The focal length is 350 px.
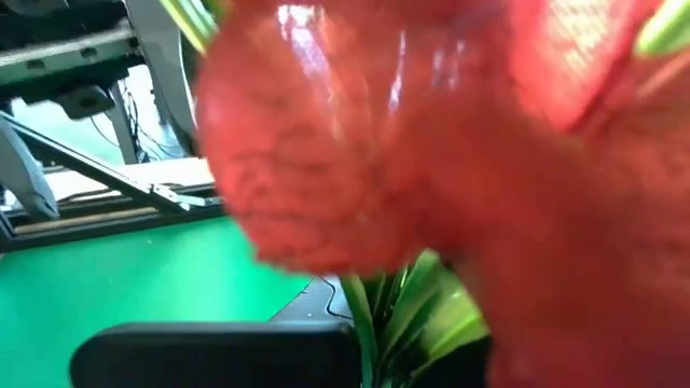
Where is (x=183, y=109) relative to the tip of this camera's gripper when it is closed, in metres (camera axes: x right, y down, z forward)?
(-0.072, -0.050, 0.025)

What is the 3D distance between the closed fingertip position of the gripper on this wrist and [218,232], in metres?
0.46

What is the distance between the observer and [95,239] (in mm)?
494

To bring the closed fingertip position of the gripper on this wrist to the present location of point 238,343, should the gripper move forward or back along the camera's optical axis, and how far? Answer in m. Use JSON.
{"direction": "back", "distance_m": 0.075}

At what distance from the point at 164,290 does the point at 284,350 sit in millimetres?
465

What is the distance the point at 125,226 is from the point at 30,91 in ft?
1.33

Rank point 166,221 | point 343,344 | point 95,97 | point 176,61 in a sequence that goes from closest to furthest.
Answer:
point 343,344, point 176,61, point 95,97, point 166,221

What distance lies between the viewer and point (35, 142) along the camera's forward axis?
16.15 inches

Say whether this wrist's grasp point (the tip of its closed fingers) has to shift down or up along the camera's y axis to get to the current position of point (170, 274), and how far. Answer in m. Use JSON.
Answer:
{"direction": "down", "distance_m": 0.090}

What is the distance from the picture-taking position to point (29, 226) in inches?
19.35

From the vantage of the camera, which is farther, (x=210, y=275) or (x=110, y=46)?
(x=210, y=275)

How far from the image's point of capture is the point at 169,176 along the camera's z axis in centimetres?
60.9

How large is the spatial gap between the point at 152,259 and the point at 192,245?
0.173 ft

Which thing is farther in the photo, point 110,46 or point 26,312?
point 26,312

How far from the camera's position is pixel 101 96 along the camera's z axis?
0.570 ft

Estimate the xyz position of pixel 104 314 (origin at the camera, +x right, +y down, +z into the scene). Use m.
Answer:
(-0.275, 0.142, 0.400)

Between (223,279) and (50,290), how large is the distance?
20.5 centimetres

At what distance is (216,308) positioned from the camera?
41.6 cm

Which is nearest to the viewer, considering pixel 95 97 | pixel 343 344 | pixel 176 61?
pixel 343 344

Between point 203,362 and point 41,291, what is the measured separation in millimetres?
532

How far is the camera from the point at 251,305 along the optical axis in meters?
0.42

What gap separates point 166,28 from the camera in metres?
0.15

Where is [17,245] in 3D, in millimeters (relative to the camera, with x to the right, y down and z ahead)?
(-439, 73, 468)

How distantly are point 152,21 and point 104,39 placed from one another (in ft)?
0.09

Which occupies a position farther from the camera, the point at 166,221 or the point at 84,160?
the point at 166,221

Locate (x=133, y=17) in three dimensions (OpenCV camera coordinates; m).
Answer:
(-0.089, -0.074, 0.148)

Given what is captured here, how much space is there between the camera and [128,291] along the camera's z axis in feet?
1.40
